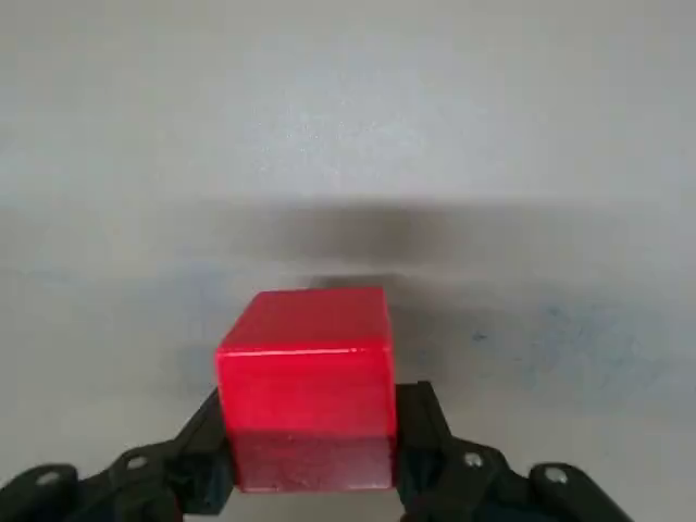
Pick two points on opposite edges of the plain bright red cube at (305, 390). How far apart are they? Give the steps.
Physical size ≈ 4.6 cm
Opposite edges: (220, 394), (394, 386)
Apparent size = √((394 - 220)² + (394 - 386)²) = 174 px
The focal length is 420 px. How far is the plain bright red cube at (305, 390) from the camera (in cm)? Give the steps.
Depth = focal length × physical size / apparent size = 420 × 4.6 / 174 = 11.1 cm
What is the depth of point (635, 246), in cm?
21.1
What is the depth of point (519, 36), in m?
0.198
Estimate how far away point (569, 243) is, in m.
0.213
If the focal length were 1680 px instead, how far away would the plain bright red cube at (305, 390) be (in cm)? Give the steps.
Depth = focal length × physical size / apparent size = 1680 × 4.6 / 174 = 44.4 cm
